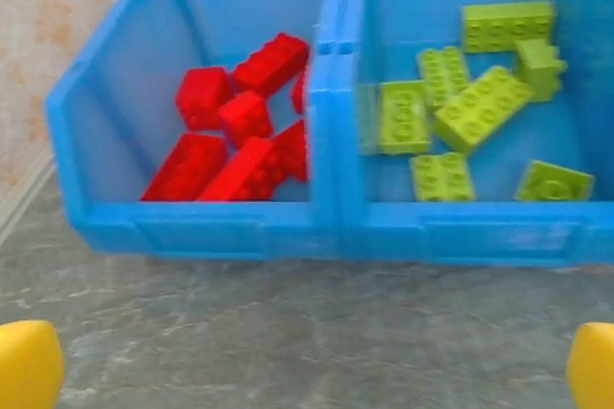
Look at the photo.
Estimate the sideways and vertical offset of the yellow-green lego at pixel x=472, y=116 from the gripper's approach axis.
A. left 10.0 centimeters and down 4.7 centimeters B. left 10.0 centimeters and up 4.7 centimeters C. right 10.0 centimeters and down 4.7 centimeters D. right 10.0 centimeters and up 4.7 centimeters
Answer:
C
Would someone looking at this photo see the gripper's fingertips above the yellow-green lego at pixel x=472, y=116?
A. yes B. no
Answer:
B
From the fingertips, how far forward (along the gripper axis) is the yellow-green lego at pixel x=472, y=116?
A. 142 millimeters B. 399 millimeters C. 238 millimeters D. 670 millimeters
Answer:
C
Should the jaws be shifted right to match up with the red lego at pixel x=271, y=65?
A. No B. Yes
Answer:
A
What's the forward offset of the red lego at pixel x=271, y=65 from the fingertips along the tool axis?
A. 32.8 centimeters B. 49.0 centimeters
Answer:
A
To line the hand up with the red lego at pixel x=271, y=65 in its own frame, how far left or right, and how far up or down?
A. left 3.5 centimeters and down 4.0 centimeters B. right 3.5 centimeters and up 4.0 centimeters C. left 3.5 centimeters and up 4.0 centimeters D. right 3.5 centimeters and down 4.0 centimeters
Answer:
A
